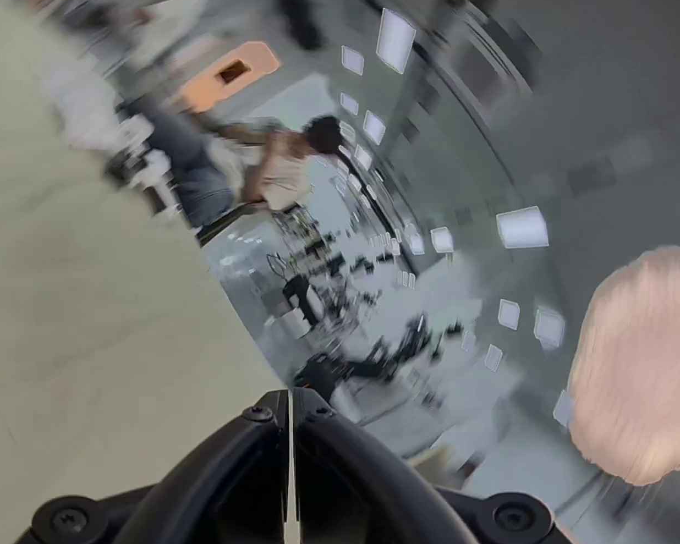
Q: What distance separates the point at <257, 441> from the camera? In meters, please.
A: Approx. 0.08 meters
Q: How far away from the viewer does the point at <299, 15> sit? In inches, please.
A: Approx. 210 inches
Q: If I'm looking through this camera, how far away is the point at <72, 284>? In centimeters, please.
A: Approx. 33 centimeters
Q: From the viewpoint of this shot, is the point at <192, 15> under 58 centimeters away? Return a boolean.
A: False
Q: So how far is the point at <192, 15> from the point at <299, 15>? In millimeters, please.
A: Approx. 5554 millimeters
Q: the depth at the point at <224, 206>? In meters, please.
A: Approx. 1.18 meters
